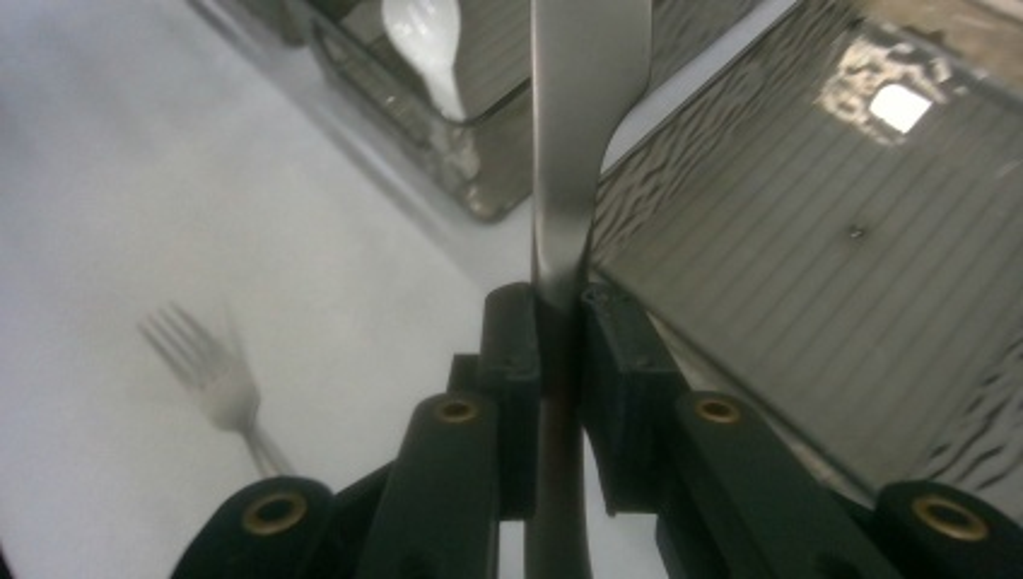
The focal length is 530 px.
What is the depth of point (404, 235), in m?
0.27
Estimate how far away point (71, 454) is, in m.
0.23
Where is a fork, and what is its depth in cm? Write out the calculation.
Position in the image: (208, 365)
Opposite edges: (200, 410), (249, 370)
Size in the image = sqrt((249 - 200)^2 + (410 - 370)^2) = 63 px
True size: about 2.7 cm
Distance from the camera = focal length * true size / size in the image = 530 * 2.7 / 63 = 22.7 cm
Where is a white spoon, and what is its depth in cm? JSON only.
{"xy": [413, 37], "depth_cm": 29.3}
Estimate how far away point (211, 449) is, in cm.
23.1
